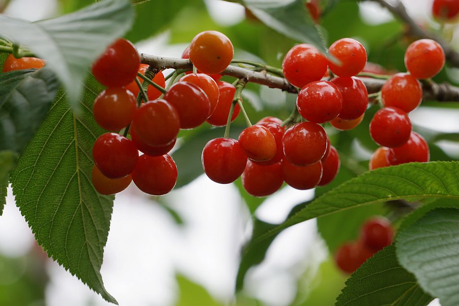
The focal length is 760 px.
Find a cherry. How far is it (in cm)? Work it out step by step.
Position in the image: (117, 64)
Edge pixels: (100, 83), (133, 45)
Size in pixels = √((133 - 100)² + (83 - 45)²) = 50 px
True size ≈ 1.7 cm
Distance = focal length · true size / size in pixels = 760 · 1.7 / 50 = 25.8 cm
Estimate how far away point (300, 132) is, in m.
0.298
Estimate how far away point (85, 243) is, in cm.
31.1
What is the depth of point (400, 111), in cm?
33.3
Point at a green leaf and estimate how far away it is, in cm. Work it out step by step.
Position in the image: (66, 189)
Edge pixels: (58, 92), (82, 281)
Size in pixels = √((82 - 58)² + (281 - 92)²) = 191 px
True size ≈ 7.7 cm
Distance = focal length · true size / size in pixels = 760 · 7.7 / 191 = 30.6 cm
